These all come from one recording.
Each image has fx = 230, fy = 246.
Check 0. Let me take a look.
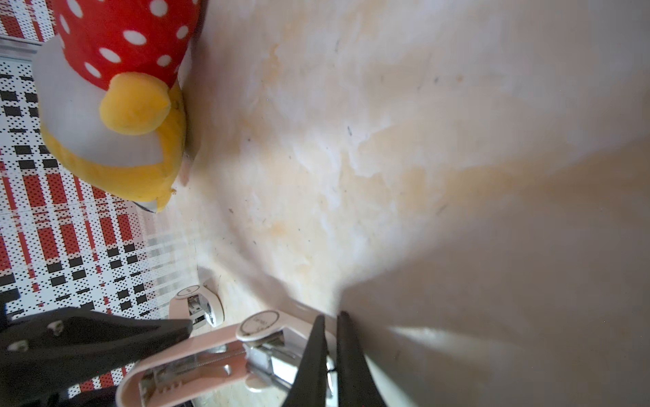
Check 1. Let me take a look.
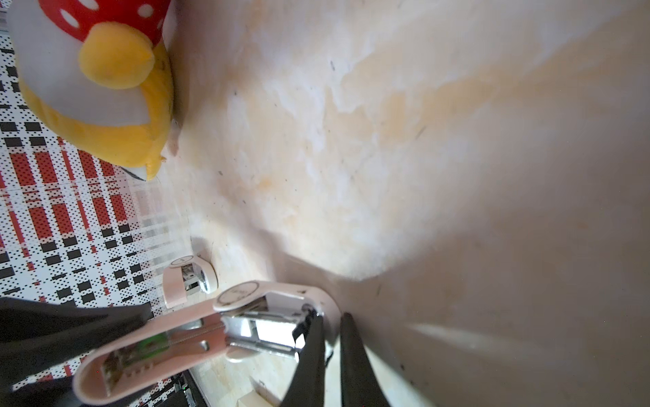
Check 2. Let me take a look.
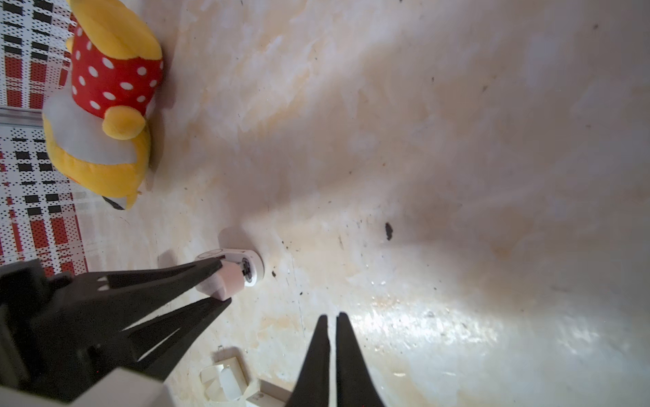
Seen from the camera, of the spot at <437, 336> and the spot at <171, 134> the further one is the spot at <171, 134>.
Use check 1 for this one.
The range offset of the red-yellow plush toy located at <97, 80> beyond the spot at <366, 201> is 4.4 centimeters.
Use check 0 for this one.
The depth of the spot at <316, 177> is 9.3 centimeters.
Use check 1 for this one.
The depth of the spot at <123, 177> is 65.2 centimeters.
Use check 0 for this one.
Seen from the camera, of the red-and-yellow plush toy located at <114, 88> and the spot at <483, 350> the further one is the red-and-yellow plush toy located at <114, 88>.
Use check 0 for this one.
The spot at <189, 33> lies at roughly 13.6 centimeters from the camera.
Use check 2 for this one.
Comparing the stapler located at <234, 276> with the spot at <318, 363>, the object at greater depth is the stapler located at <234, 276>.
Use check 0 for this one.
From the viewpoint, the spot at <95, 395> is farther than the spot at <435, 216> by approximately 7.6 centimeters.
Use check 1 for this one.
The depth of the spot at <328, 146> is 8.5 centimeters.
